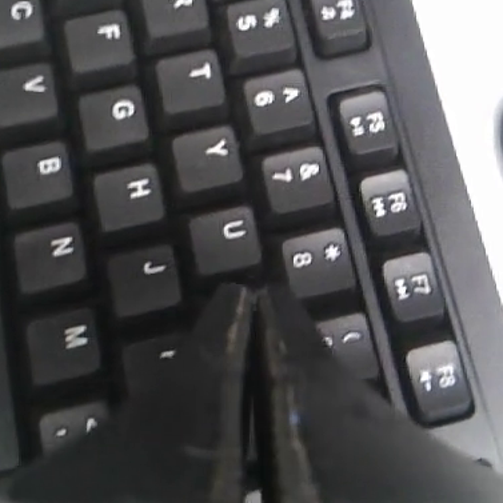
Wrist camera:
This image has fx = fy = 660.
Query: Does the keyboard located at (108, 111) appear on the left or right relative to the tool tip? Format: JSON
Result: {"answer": "left"}
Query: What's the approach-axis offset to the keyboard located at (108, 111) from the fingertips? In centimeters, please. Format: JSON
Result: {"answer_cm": 4.6}
